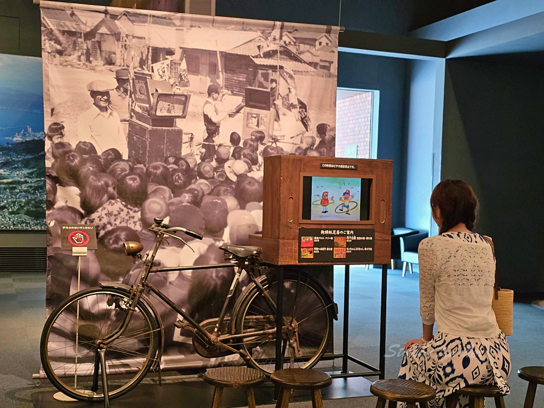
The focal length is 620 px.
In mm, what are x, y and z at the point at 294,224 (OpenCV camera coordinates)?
(143, 129, 3938)

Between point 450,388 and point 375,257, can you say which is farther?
point 375,257

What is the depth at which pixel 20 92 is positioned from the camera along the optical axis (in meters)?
9.77

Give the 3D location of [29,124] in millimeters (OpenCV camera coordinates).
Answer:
(-3825, -1258, 9844)

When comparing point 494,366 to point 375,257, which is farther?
point 375,257

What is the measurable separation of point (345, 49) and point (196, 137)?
177 inches

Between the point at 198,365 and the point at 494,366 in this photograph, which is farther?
the point at 198,365

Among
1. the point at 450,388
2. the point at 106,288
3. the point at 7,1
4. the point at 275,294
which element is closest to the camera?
the point at 450,388

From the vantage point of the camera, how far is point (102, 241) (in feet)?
14.0

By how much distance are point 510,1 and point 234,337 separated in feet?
18.6

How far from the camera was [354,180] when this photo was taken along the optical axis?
13.4 ft

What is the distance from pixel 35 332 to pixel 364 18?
644 centimetres

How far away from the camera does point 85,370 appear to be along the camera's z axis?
4199 millimetres

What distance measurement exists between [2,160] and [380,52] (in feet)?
19.6

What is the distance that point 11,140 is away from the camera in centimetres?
976

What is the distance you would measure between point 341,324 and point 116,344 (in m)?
2.73

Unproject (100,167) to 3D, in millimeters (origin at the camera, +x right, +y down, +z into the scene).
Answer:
(-1165, -246, 4246)

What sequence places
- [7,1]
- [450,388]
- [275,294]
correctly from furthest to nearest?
[7,1], [275,294], [450,388]

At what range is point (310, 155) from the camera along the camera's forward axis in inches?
186

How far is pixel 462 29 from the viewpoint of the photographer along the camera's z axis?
8.48 metres

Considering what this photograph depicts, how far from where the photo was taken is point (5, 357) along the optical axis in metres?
4.72

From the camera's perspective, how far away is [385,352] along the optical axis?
17.3 ft

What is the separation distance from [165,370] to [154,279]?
0.65 m
